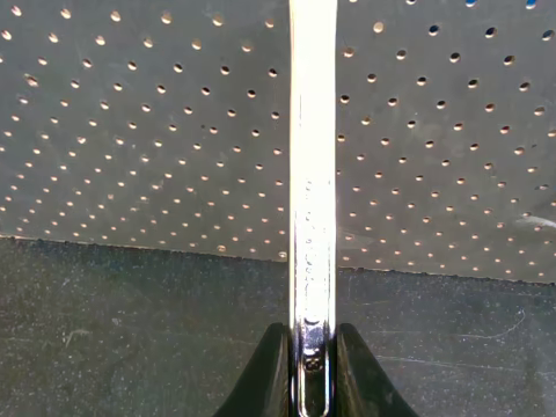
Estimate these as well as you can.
distance from camera to the spot at pixel (205, 346)? I need it in inches. Return JSON.
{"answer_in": 11.3}
From this vantage point, how far off is the spot at pixel (379, 282)? I need it in inches. Return JSON.
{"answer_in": 12.0}
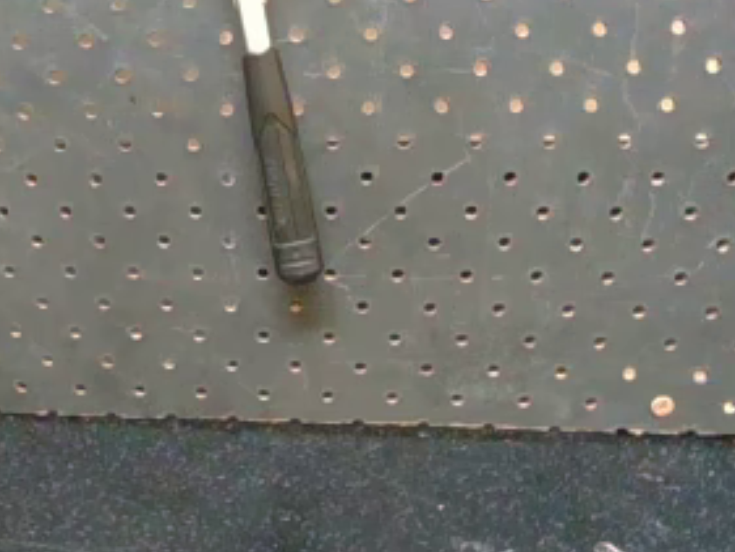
distance from camera to the spot at pixel (621, 398)? I need it in inches. Return JSON.
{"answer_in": 14.3}
From this vantage point, how far off is the spot at pixel (150, 519)? I need it in inches. Return JSON.
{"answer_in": 12.0}
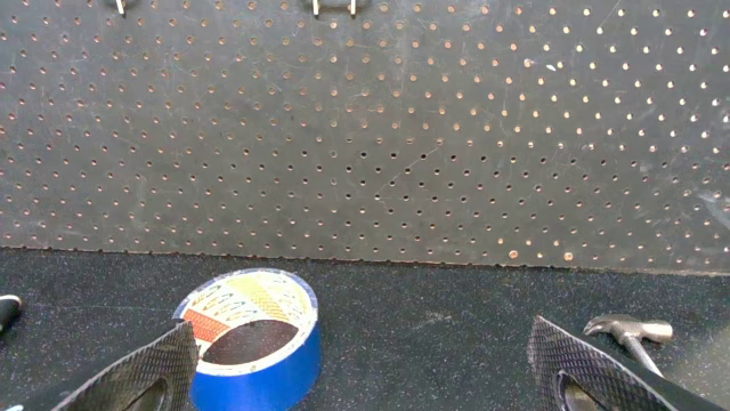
distance from camera to the spot at pixel (676, 163)? I need it in inches. Return JSON.
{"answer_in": 12.5}
From this vantage point, how far off is the spot at pixel (376, 389)? I need it in inches. Return JSON.
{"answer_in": 9.7}
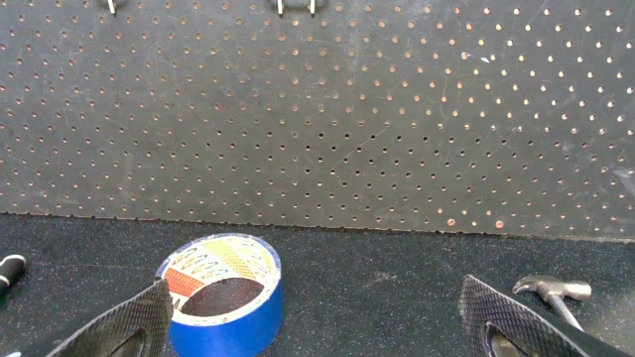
distance from camera to the spot at pixel (93, 250)? I need it in inches. Return JSON.
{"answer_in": 12.9}
From this vantage point, how far off is the spot at pixel (542, 279)? I need it in inches. Return JSON.
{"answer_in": 11.1}
